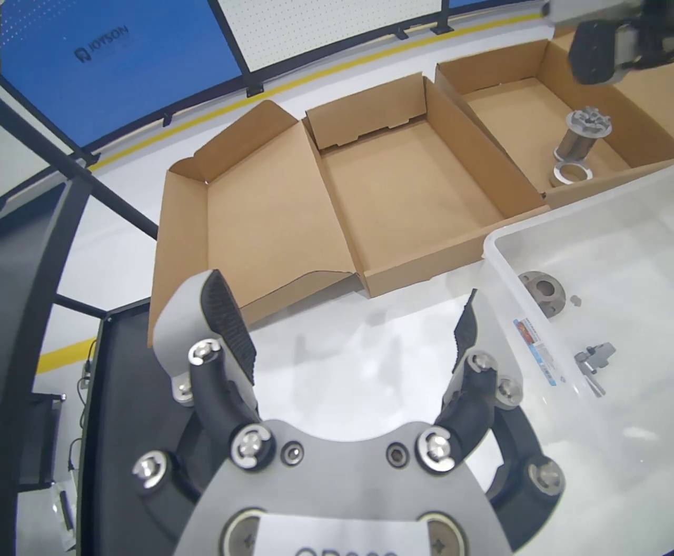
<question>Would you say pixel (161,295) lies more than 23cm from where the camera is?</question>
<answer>yep</answer>
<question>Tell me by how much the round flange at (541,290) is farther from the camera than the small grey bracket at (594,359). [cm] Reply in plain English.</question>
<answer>About 4.2cm.</answer>
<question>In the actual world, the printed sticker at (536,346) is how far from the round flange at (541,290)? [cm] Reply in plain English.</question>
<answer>About 10.1cm.</answer>
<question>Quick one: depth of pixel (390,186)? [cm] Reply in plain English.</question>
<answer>Looks like 37.6cm.</answer>
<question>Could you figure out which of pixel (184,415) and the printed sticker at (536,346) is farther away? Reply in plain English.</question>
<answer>I think the printed sticker at (536,346).</answer>
